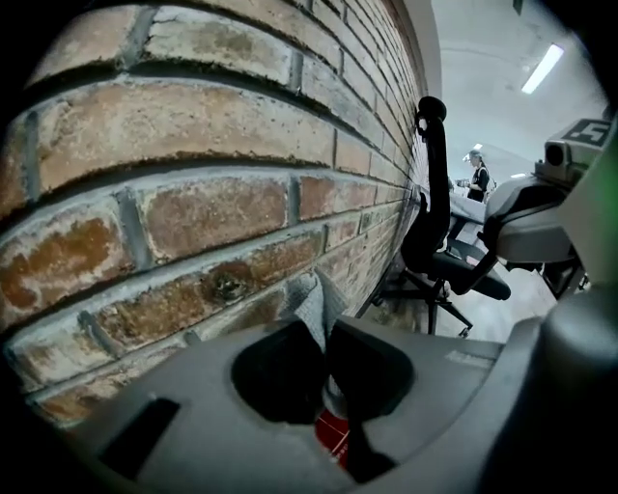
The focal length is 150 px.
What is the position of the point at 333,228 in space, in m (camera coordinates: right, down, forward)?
(0.031, -0.024, 0.210)

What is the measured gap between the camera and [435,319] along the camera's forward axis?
57.4cm

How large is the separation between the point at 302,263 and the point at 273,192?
0.316 ft

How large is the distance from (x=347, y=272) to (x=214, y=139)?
12.74 inches

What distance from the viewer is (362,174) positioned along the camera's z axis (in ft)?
0.743

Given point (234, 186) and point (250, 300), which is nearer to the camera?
point (234, 186)

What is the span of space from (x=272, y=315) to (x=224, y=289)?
0.085 meters

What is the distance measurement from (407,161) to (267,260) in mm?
687

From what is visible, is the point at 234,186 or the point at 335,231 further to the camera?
the point at 335,231

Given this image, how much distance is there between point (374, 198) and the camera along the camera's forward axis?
0.308 meters

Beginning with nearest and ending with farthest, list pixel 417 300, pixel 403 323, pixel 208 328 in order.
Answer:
pixel 208 328 < pixel 403 323 < pixel 417 300

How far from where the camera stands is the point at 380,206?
37.1 cm

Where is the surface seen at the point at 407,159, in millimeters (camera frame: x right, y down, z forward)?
(423, -375, 523)

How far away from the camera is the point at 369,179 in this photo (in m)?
0.255

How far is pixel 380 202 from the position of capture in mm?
357

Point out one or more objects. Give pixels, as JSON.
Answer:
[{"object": "grey cloth", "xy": [312, 307]}]

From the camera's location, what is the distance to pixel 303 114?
106 millimetres

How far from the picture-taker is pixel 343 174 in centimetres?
18.3
